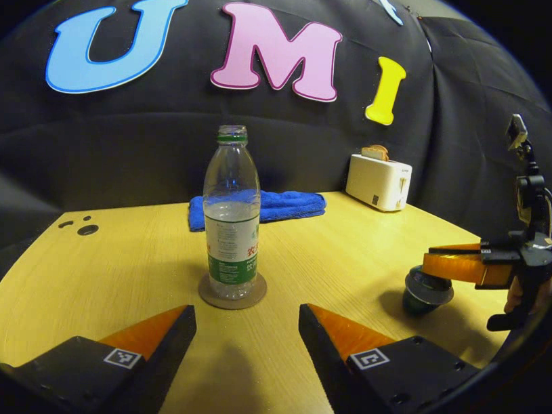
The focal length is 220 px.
> Depth reading at the point at [229, 297]? Round it.
~0.24 m.
> depth check: the point at [374, 270] beyond the point at [190, 356]? True or false?
True.
> The point at [195, 293] is how far from the camera? Round it.
~0.25 m.
